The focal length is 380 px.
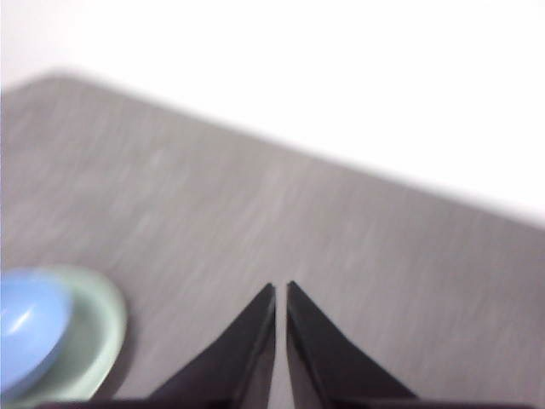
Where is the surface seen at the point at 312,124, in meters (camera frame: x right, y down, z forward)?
(0.070, -0.168, 0.820)

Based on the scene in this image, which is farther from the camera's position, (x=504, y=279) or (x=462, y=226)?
(x=462, y=226)

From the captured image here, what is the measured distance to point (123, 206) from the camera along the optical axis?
0.621 meters

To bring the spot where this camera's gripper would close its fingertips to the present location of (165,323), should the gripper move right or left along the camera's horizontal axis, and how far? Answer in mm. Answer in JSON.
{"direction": "left", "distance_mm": 139}

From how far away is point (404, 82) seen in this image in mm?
714

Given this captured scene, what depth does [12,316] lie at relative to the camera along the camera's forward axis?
43.2 centimetres

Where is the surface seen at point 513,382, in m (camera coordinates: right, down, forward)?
(0.283, 0.216, 0.464)

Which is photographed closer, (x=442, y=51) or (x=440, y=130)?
(x=442, y=51)

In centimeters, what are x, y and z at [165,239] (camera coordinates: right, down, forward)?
(-17.0, 5.5, 57.6)

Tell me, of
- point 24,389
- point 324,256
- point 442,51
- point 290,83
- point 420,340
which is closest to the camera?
point 24,389

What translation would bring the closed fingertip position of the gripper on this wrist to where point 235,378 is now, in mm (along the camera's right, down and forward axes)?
(-9, 3, -51)

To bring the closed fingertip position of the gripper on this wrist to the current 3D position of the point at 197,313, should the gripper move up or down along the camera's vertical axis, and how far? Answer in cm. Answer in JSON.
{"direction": "down", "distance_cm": 10.9}

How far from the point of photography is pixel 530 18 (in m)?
0.597

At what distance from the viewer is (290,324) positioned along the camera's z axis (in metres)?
0.102

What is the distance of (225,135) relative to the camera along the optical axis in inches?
32.65

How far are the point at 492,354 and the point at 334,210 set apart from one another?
12.41 inches

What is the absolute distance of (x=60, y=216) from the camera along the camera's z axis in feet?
1.923

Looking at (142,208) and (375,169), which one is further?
(375,169)

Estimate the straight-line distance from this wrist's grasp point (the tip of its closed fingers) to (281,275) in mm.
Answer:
435

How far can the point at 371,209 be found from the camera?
702mm

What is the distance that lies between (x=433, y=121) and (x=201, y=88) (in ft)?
1.627

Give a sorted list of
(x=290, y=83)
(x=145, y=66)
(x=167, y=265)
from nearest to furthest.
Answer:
1. (x=167, y=265)
2. (x=290, y=83)
3. (x=145, y=66)

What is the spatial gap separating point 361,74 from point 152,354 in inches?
23.29

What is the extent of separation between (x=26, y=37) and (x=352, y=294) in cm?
98.6

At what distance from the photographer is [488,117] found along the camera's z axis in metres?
0.696

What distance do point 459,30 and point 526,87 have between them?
151 mm

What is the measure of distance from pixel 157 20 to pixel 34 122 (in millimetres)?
327
